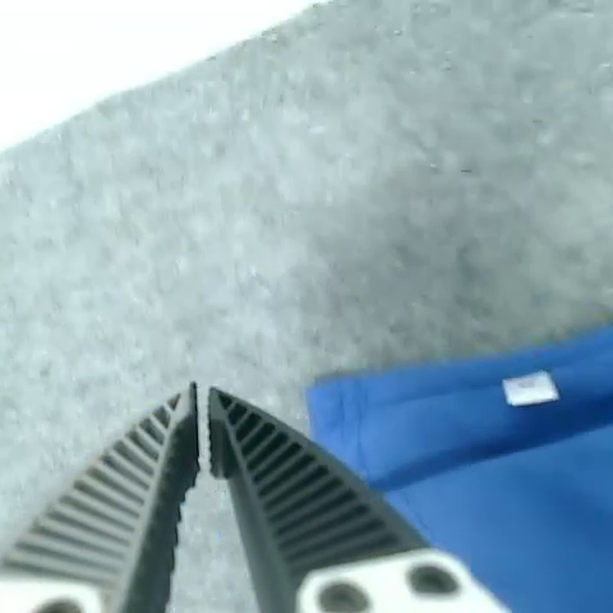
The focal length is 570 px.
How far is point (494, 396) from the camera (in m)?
0.21
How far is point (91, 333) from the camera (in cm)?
26.6
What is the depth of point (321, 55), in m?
0.27
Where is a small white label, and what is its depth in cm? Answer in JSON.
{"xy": [530, 390], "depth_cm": 20.7}
